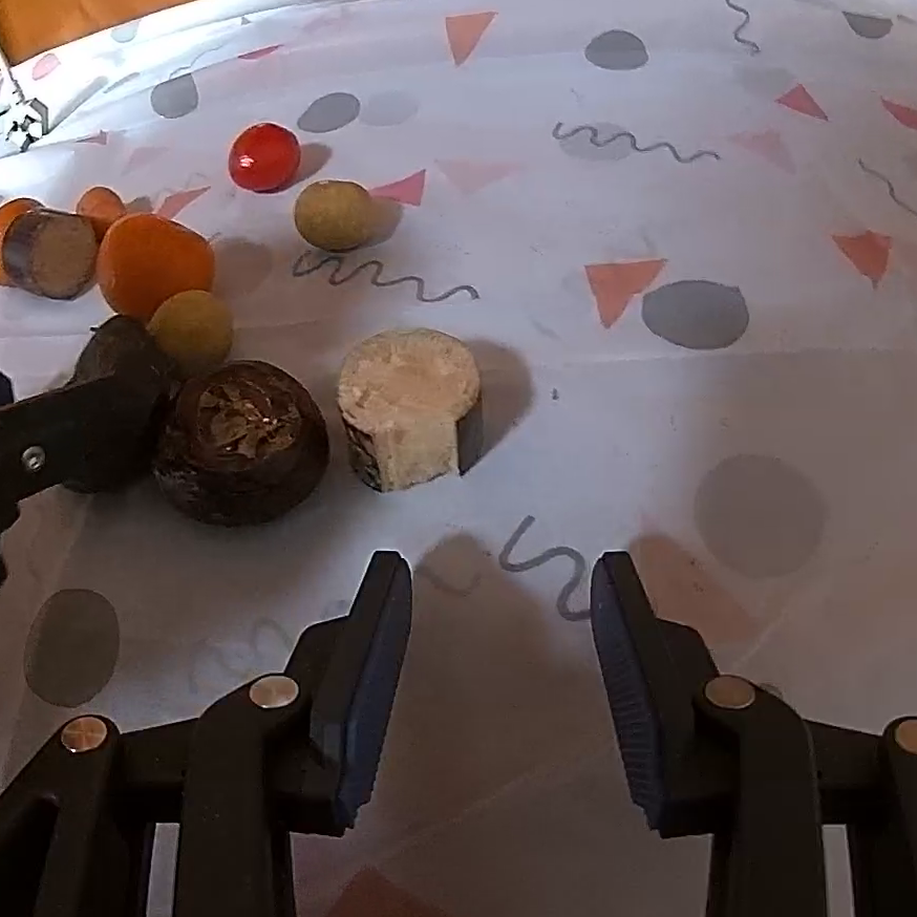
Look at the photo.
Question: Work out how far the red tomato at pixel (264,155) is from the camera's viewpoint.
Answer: about 229 millimeters

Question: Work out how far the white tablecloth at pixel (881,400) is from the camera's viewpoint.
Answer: about 149 millimeters

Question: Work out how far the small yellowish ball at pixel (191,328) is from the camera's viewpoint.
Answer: about 167 millimeters

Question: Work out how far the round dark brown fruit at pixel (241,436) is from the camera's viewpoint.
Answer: about 138 millimeters

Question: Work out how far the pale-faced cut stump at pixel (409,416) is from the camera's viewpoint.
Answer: about 133 millimeters

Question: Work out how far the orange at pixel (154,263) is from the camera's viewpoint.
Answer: about 173 millimeters

